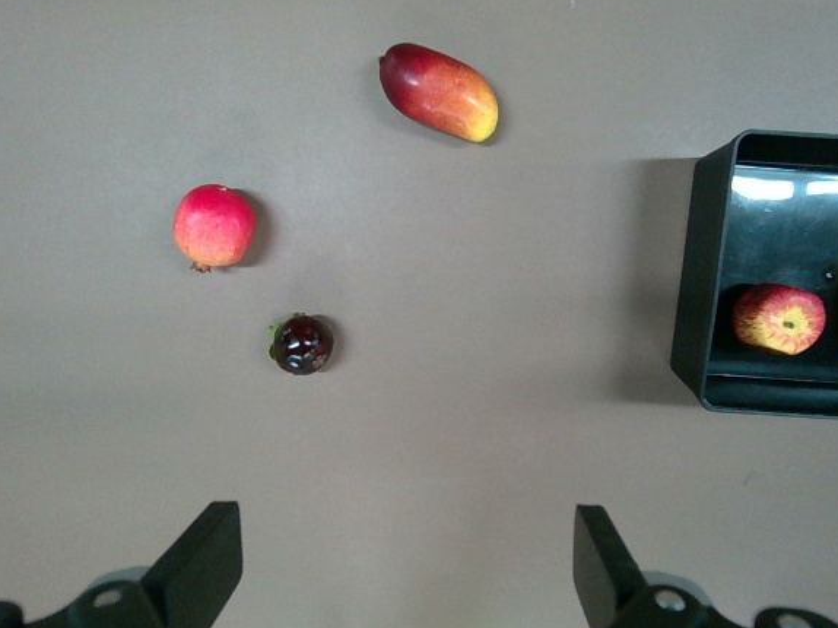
Input: At a 6 centimeters opening, is the plain red round fruit near column 215, row 228 too wide for the gripper fingers? Reply YES or NO.
Output: YES
Input: The oval red-yellow mango won't move. To reach it, does the plain red round fruit near column 215, row 228 go up or down in the image?
Output: Up
Input: What vertical direction in the picture is the apple from the oval red-yellow mango, up or down?
Output: Down
Input: In the photo, compared with the plain red round fruit near column 215, row 228, is the small dark round fruit near column 301, row 345 down or up?
Output: Down
Input: With fingers that open to 9 centimeters, is the small dark round fruit near column 301, row 345 too wide for the gripper to close around it? Reply YES or NO.
Output: NO
Input: For a robot that picked up the apple, which way would it carry it to reach the small dark round fruit near column 301, row 345, left or right in the frame?
Output: Left
Input: right or left: where does the small dark round fruit near column 301, row 345 have to go to get to the oval red-yellow mango?
Output: Right
